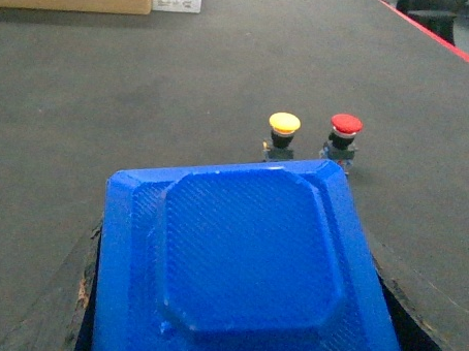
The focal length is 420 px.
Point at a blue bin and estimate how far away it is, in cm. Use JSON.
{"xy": [239, 267], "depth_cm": 6.7}
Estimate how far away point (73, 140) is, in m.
0.621
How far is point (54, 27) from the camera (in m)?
1.052
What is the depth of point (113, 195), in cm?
7.9
